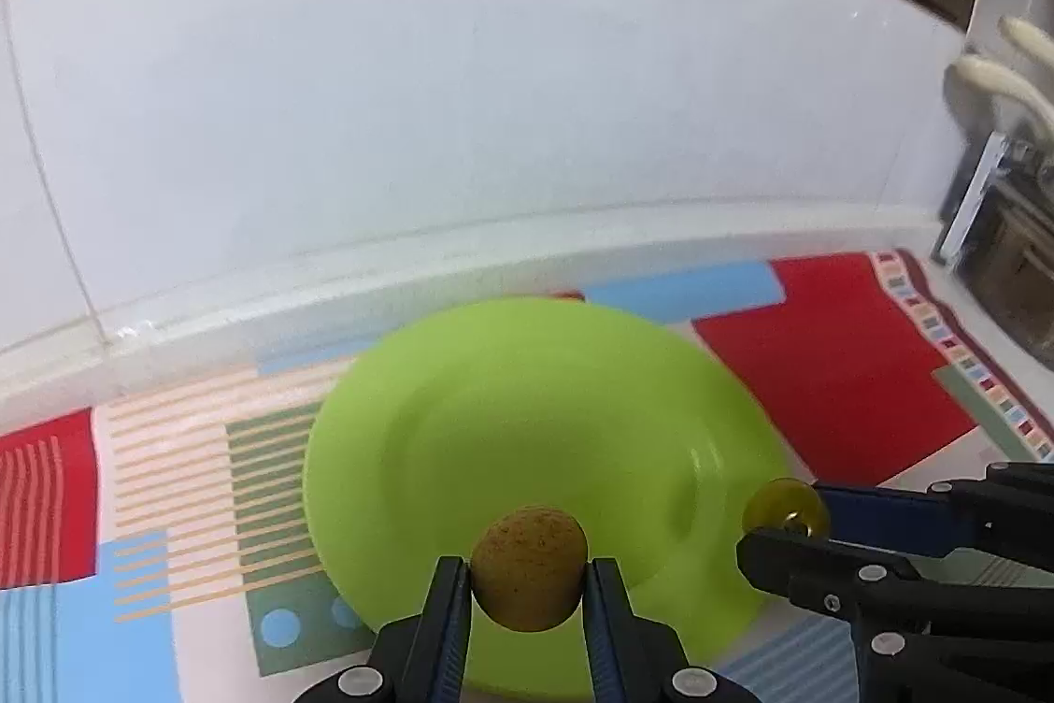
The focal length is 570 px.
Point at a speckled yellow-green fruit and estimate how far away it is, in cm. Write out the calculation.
Location: (530, 560)
Endpoints: (528, 507), (528, 631)
Size in the image = 631 - 507 = 124 px
Actual size ≈ 2.6 cm
Depth = focal length * actual size / size in the image = 570 * 2.6 / 124 = 12.0 cm
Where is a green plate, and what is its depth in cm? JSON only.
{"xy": [488, 408], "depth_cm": 28.1}
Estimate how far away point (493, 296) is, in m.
0.320
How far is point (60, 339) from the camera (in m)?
0.231
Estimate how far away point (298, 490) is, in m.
0.247
